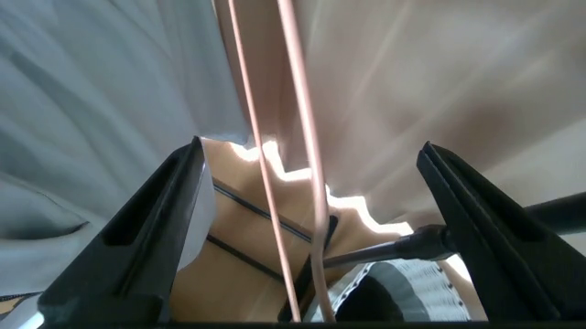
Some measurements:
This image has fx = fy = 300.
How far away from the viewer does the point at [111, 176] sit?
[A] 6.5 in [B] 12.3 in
[B]
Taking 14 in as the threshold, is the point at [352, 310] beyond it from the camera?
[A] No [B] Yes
[B]
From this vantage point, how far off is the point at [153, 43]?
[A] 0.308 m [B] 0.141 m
[A]
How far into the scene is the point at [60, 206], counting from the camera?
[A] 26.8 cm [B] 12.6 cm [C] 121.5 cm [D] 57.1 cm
[A]
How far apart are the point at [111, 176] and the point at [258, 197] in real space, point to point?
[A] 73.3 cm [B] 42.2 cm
[A]
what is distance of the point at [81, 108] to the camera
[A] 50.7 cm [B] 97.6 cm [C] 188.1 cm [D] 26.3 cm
[D]
